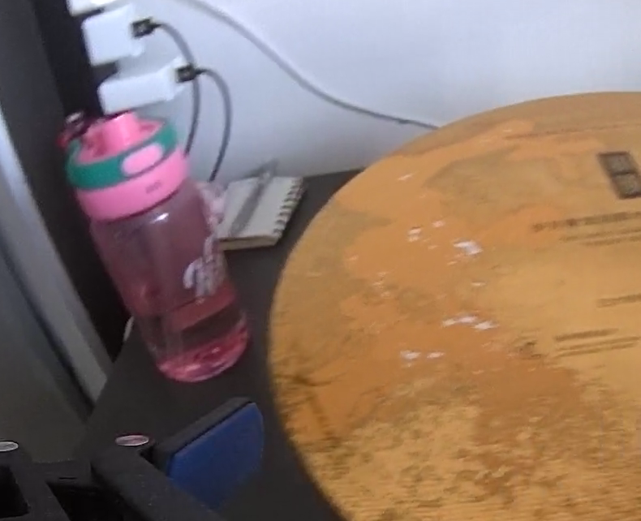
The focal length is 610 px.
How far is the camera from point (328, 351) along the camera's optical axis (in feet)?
0.816

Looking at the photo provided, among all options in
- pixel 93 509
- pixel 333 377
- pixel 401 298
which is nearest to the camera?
pixel 93 509

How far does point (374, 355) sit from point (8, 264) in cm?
36.9

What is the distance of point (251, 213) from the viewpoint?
0.543m

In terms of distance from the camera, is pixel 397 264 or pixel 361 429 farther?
pixel 397 264

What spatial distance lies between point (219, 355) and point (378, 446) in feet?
0.681

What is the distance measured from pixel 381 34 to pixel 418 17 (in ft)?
0.121

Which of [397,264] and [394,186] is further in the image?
[394,186]

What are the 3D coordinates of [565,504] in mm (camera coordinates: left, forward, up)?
(-72, 165, -76)

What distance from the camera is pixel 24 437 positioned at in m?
0.587

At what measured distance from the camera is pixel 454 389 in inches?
8.42

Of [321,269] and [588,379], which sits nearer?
[588,379]

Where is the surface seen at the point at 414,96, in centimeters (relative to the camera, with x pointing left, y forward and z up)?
(-8.5, 55.5, 15.6)

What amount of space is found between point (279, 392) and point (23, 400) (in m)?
0.431

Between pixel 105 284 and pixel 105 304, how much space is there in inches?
0.70

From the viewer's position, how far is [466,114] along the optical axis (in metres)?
0.555

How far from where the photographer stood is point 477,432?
0.196 m

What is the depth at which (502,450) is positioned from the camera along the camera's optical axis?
18.8 cm

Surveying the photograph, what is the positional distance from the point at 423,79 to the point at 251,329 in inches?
11.18

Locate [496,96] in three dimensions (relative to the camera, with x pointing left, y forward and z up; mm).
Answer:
(-162, 541, 157)

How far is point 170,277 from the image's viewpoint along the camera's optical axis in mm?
356

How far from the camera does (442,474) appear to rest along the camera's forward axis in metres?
0.188

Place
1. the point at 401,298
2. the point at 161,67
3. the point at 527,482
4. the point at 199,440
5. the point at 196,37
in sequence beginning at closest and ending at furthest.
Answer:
the point at 199,440 → the point at 527,482 → the point at 401,298 → the point at 161,67 → the point at 196,37
